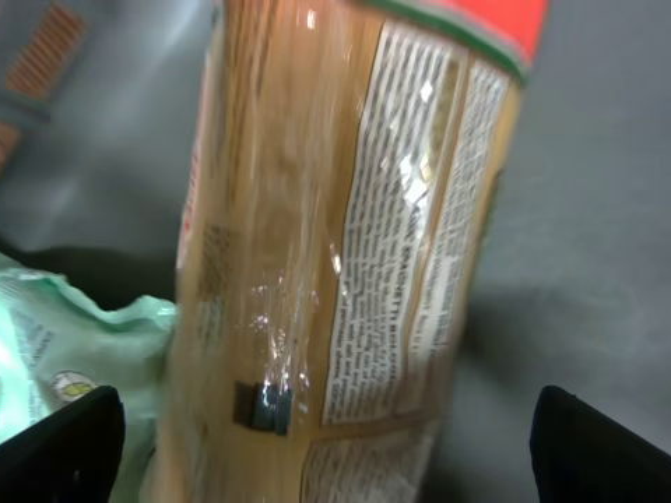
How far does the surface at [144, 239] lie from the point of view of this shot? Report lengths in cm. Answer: 13.8 cm
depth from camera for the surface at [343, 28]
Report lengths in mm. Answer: 81 mm
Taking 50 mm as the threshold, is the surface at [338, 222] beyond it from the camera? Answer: Yes
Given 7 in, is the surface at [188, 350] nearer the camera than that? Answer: Yes
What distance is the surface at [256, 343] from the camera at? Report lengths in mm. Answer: 81 mm
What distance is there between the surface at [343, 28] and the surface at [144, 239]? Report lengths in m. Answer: 0.091 m
